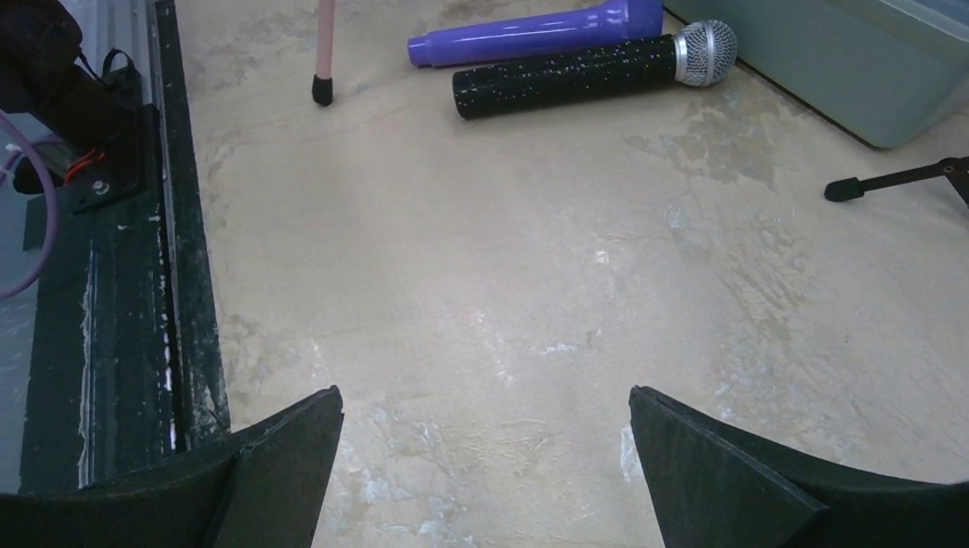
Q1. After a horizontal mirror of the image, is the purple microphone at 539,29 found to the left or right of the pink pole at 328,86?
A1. left

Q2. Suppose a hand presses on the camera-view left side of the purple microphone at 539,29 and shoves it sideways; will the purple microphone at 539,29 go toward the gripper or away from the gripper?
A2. away from the gripper

